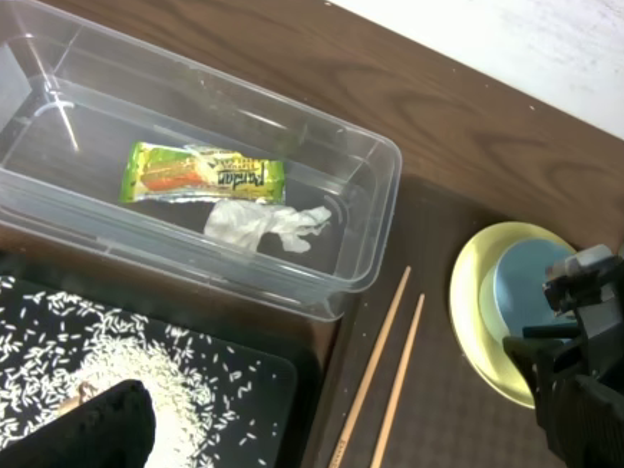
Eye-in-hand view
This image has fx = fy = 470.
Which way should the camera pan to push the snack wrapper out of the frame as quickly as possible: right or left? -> right
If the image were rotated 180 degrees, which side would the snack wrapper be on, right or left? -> right
